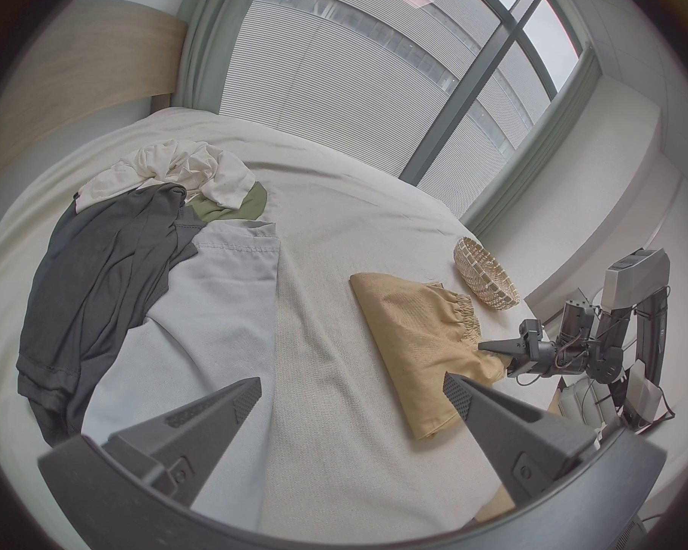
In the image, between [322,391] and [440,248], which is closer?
[322,391]

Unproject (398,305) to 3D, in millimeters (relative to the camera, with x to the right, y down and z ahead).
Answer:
(79, 45, 278)

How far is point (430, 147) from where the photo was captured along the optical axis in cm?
117.7

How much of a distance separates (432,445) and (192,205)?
1.570 feet

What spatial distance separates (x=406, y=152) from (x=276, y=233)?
1.399 meters

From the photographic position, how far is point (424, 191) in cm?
144.2

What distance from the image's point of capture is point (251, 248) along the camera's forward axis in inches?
10.00

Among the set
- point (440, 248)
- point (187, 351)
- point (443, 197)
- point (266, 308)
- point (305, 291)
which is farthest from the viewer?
point (443, 197)

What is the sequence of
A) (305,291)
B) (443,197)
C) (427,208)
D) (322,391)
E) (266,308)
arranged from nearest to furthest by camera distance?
(322,391) < (266,308) < (305,291) < (427,208) < (443,197)

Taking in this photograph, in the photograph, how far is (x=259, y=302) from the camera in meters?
0.219

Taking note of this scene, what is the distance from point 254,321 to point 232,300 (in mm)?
33

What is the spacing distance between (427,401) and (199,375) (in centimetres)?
23.3

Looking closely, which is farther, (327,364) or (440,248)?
(440,248)

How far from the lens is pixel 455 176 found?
4.492 ft

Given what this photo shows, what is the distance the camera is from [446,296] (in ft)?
1.117

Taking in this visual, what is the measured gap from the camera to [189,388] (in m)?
0.119

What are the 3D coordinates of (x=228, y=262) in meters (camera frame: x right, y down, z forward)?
(-0.141, -0.016, 0.218)

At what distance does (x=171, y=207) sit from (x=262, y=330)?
220mm

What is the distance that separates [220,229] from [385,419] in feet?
1.050

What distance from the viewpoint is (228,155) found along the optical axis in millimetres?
318

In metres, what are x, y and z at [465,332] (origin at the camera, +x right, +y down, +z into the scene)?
(0.215, 0.101, 0.303)

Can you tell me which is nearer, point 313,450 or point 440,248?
point 313,450

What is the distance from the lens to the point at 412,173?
1.325m
